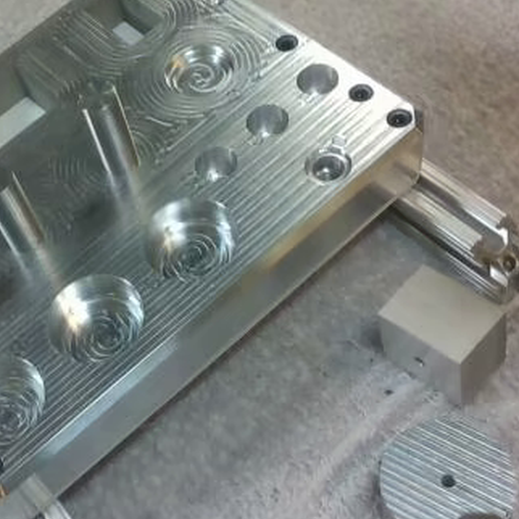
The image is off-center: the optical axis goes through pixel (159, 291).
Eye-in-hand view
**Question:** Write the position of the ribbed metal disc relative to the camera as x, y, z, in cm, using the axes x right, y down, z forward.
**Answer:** 10.8, 6.7, 36.9

